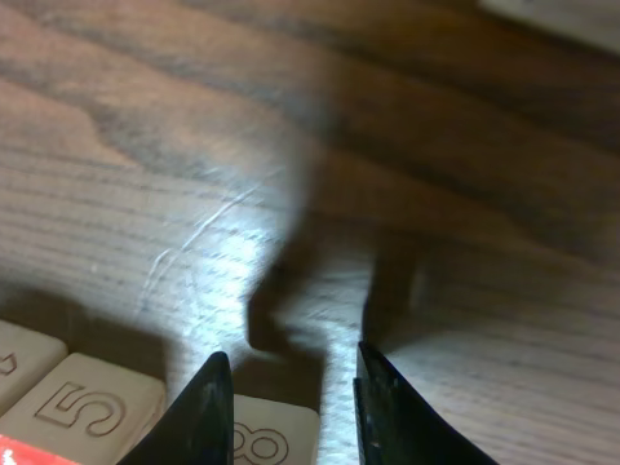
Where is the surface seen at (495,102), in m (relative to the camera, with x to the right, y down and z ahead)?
(0.034, -0.024, 0.080)

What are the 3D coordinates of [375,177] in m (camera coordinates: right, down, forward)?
(0.013, -0.011, 0.088)

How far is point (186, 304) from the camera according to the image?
0.105 m

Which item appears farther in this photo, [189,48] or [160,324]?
[160,324]

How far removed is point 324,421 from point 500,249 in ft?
0.205

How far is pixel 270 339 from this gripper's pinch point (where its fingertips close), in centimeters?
1.3

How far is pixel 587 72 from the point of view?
0.076 meters

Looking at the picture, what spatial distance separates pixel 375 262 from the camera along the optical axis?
0.094m

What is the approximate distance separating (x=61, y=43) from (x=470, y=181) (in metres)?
0.092

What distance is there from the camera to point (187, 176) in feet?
0.306

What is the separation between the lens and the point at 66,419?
0.096 m

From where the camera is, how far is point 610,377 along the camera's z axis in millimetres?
95

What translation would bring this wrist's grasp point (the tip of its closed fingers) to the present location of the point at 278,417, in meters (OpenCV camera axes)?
(-0.001, 0.013, 0.012)

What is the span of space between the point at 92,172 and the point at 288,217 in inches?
1.91

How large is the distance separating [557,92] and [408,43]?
2.8 cm

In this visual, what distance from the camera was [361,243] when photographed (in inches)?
3.66

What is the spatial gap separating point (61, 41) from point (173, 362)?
0.083 m

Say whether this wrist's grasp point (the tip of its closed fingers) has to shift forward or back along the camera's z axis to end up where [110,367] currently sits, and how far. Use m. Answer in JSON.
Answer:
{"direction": "forward", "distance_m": 0.019}

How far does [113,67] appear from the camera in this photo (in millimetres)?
87

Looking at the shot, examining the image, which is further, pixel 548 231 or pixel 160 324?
pixel 160 324

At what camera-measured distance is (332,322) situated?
0.101m

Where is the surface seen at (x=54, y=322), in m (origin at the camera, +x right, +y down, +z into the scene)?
(-0.073, 0.026, 0.114)

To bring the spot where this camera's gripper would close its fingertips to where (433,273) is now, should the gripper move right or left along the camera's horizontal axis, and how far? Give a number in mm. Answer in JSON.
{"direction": "right", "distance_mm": 33}
